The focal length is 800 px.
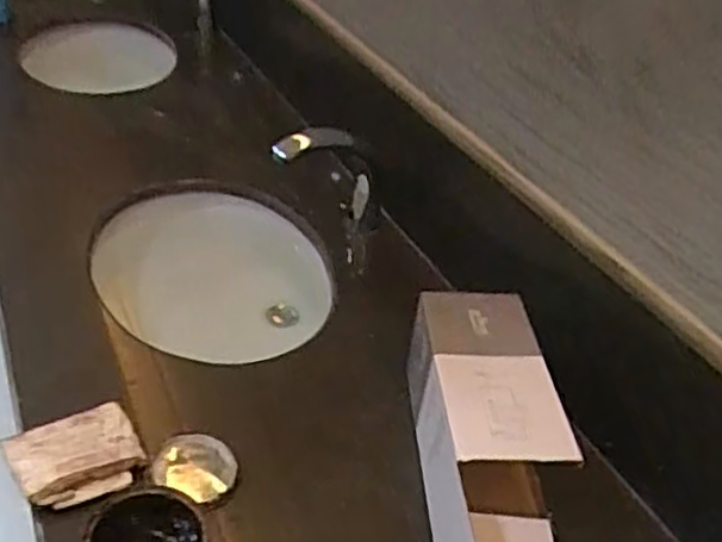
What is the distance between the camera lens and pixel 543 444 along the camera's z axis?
0.728 meters

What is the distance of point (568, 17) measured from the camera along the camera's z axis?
0.932 m

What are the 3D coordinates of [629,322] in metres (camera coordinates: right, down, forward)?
(0.325, 0.063, 1.011)

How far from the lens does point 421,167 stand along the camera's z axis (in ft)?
3.890

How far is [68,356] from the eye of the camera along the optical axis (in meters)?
1.061

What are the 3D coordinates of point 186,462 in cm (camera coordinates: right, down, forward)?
(-18.3, 20.2, 82.5)

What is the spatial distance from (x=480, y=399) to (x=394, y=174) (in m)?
0.491

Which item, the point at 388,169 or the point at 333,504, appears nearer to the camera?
the point at 333,504

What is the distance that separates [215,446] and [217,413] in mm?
97

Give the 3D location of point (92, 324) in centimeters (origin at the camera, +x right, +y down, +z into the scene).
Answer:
(-35.6, 7.1, 103.1)

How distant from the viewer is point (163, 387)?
95.2 centimetres

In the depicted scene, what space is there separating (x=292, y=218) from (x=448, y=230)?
0.823 feet

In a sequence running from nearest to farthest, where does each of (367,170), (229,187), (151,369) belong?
1. (151,369)
2. (367,170)
3. (229,187)

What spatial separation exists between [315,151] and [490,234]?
0.996 feet

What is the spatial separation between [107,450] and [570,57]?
68.5 cm

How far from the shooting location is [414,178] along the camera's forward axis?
1.197m

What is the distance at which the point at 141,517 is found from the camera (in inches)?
25.55

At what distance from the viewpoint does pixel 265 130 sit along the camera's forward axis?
1269 millimetres

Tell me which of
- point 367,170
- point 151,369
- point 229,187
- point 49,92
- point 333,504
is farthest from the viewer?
point 49,92

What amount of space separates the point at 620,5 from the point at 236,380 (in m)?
0.614

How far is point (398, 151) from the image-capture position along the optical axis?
116.7 centimetres

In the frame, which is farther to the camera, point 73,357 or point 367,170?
point 367,170

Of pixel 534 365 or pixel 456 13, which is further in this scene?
pixel 456 13
